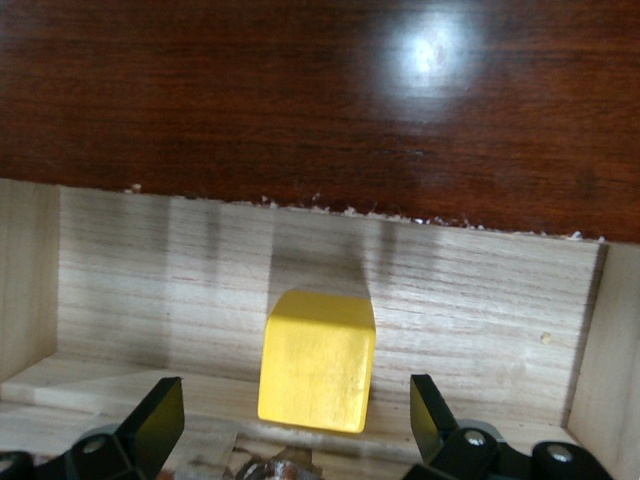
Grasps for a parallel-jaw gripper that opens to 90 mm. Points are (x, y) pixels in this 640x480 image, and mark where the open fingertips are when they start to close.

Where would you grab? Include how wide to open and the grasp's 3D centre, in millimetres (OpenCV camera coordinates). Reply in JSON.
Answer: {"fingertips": [[252, 339], [390, 357]], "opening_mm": 71, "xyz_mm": [-1, 55, 199]}

